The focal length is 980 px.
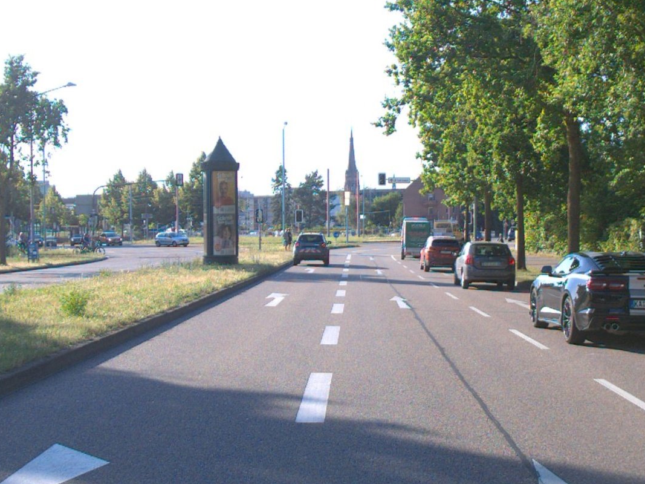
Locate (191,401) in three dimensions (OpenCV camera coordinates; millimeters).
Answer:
(-1227, 1425, 9178)

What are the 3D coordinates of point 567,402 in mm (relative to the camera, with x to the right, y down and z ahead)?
(2355, 1465, 9383)

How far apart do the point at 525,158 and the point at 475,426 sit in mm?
32552

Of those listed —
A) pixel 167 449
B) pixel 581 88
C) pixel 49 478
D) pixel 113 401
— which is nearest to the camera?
pixel 49 478

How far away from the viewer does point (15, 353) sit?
34.9 feet

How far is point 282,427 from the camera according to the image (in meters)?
7.95

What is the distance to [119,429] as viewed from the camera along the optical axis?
7.85m

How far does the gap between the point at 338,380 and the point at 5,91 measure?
4606 centimetres

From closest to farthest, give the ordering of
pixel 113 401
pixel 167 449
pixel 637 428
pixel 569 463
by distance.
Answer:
pixel 569 463, pixel 167 449, pixel 637 428, pixel 113 401

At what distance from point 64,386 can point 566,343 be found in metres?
7.72

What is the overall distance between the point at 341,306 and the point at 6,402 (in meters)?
13.1

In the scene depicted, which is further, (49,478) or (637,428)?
(637,428)

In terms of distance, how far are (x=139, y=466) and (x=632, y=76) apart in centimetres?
1710

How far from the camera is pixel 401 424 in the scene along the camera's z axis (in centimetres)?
820

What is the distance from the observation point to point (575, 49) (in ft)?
78.1

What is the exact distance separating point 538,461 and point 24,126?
169ft

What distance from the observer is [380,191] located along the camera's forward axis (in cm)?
7721

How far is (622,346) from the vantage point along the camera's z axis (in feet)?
46.1

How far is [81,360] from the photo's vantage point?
38.6 ft

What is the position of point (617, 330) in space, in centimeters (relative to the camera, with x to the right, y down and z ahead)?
(403, 114, 1328)

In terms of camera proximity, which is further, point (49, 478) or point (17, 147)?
point (17, 147)

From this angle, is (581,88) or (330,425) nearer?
(330,425)

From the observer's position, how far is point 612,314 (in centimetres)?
1330
